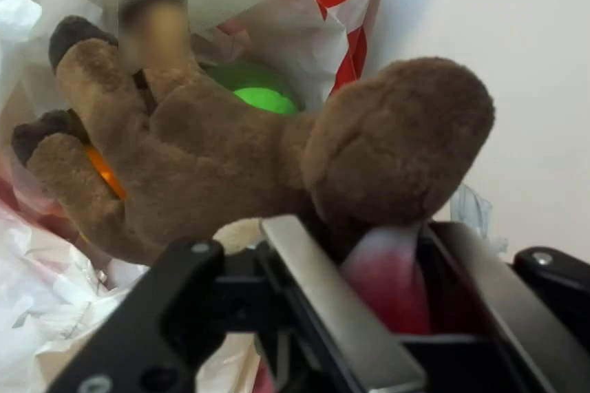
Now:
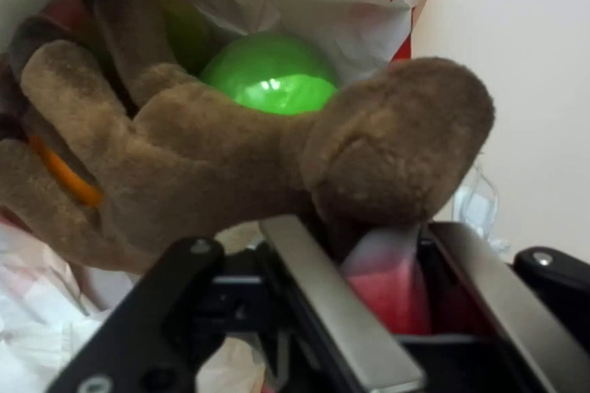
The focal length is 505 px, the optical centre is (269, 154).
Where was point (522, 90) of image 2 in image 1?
[498, 96]
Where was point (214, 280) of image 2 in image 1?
on the gripper
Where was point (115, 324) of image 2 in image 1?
on the gripper
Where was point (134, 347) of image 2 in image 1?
on the gripper
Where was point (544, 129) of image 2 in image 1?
[530, 131]
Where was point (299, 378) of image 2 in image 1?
on the gripper
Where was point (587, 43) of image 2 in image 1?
[562, 47]
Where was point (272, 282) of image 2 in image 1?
on the gripper
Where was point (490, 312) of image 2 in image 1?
on the gripper
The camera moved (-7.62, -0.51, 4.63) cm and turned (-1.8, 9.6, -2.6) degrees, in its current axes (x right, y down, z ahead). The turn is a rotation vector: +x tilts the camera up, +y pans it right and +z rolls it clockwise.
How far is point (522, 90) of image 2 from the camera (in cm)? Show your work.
Same point in image 1: (498, 96)
Lens distortion: small
Corrected for the turn = (498, 96) rotated by (1.8, -9.6, 2.6) degrees = (406, 92)
Disparity in x = 406 - 522 = -116 px
Pixels from centre = 406 - 269 = 137 px
Depth = (focal length * move right - pixels from centre * move ahead) / disparity = (505 * (-7.62) - 137 * 4.63) / (-116) = (-3848.1 - 634.31) / (-116) = -4482.41 / (-116) = 38.6 cm
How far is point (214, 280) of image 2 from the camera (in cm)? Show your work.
Same point in image 1: it moves with the camera, so can't triangulate
Estimated depth ~ 11.1 cm
